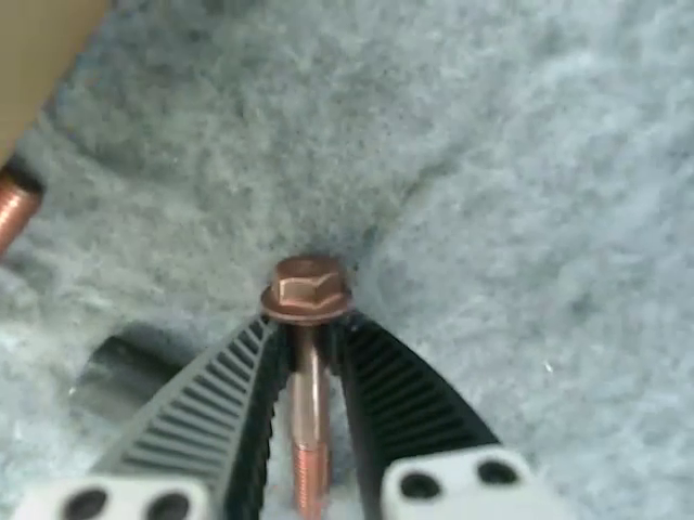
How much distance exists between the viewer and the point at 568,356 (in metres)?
0.119

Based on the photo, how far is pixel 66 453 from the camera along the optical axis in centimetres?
14.0

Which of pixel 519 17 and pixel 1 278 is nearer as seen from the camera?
pixel 519 17

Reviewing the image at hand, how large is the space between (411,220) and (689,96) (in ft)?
0.202

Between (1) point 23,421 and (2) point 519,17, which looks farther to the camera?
(1) point 23,421

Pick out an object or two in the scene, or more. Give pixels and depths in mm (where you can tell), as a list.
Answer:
- copper bolt (306,290): 106 mm
- box wall (43,44)

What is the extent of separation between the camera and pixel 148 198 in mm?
115

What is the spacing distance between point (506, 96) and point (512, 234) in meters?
0.030

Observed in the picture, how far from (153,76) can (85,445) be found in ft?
0.337

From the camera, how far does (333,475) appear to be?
13.5 centimetres

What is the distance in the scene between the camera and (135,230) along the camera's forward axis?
118 millimetres

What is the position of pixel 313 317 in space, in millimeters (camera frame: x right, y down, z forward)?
(-7, 13, 106)

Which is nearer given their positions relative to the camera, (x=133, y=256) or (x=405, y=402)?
(x=405, y=402)

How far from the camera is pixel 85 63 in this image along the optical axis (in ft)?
0.351

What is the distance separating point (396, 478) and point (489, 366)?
5.5 cm

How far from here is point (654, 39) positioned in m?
0.097

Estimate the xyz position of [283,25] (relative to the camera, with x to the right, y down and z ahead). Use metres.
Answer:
(-0.013, -0.048, 0.101)

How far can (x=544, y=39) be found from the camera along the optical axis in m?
0.098
